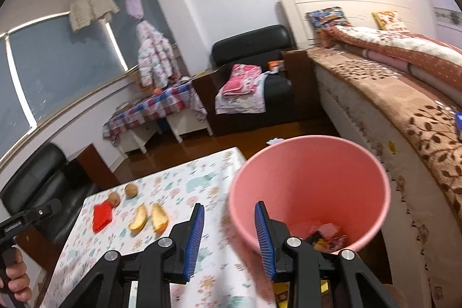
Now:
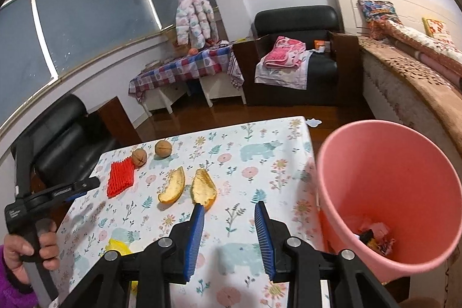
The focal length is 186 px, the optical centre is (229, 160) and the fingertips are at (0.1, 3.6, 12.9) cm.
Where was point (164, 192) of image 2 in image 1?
[133, 223]
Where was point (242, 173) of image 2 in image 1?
[186, 202]
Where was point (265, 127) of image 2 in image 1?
[205, 162]
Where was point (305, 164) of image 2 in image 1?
[230, 188]
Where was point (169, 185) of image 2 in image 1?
[136, 218]
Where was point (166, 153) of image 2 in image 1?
[133, 194]
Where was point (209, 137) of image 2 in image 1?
[164, 176]
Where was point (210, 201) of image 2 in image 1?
[164, 225]
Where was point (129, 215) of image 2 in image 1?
[111, 244]
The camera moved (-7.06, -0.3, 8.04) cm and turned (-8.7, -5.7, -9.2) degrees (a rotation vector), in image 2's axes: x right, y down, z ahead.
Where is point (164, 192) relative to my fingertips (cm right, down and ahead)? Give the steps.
Match in image 1: (133, 223)
Lens distortion: too large to triangulate
Estimated depth: about 25.2 cm
Right of the camera: about -9.3 cm
Down from the camera: about 4.7 cm
Offset = (right, down, depth) - fingertips = (-9.3, 4.7, 25.2) - (0.1, 3.6, 12.9) = (-9.4, 1.1, 12.3) cm
Between the fingers? no
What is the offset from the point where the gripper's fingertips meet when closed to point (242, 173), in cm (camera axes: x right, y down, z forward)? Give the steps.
Match in image 1: (186, 202)
Lens distortion: small
Without the rotation = (186, 202) rotated by (8.7, 5.7, 9.2) degrees = (202, 167)
Parallax in x = 202 - 242 = -40 px
Pixels from centre = 202 - 229 = -27 px
Depth = (focal length * move right - pixels from centre * move ahead) / parallax = (186 * (-7.06) - (-27) * 8.04) / (-40) = (-1313.16 - (-217.08)) / (-40) = -1096.08 / (-40) = 27.4 cm
Right of the camera = (x - centre x) * depth / focal length = (242 - 229) * 27.4 / 186 = 1.9 cm
Down from the camera = (y - centre y) * depth / focal length = (173 - 160) * 27.4 / 186 = 1.9 cm
Offset = (right, down, depth) - fingertips = (1.9, 1.9, 27.4) - (0.1, 3.6, 12.9) = (1.8, -1.7, 14.5) cm
Between the fingers? no
